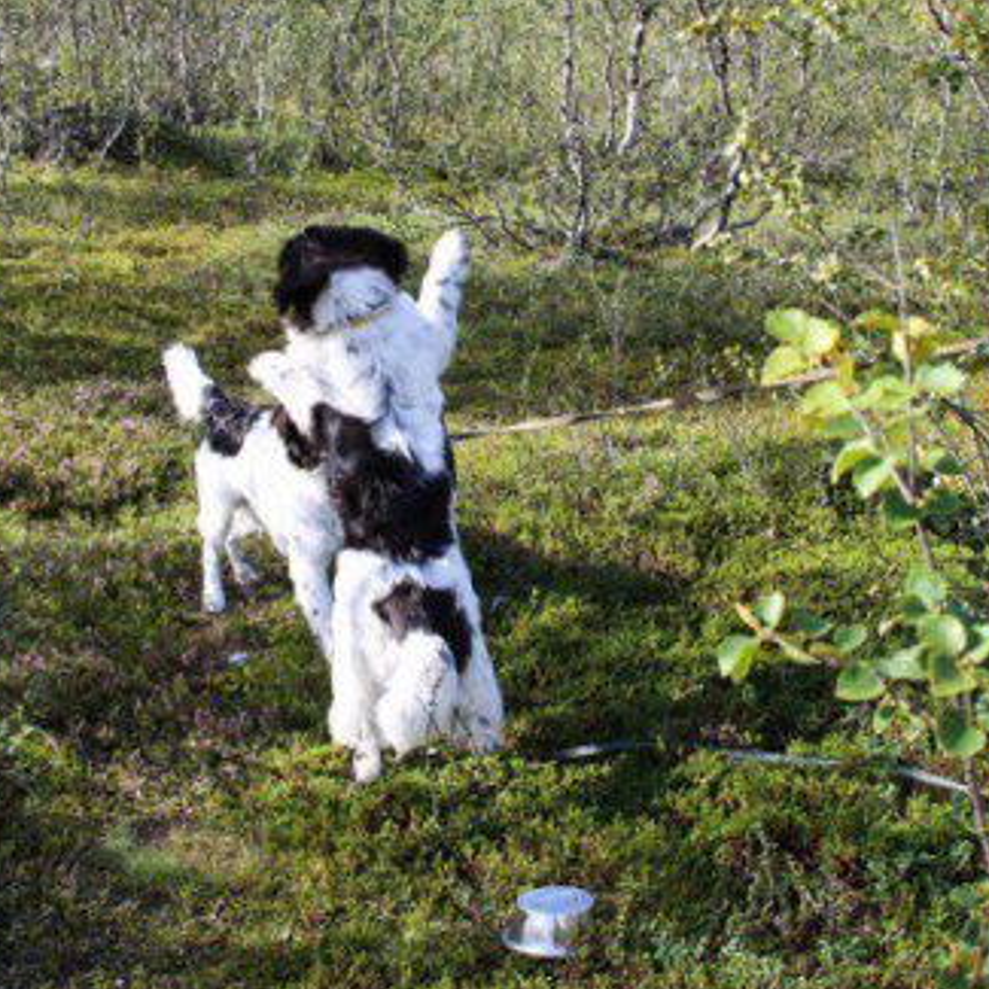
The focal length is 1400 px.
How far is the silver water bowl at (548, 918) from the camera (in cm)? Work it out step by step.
Opposite edges: (507, 922), (586, 922)
True span ≈ 28.9 cm
Apparent span = 586 - 507 = 79 px
Depth = focal length × true span / apparent span = 1400 × 28.9 / 79 = 512.2 cm
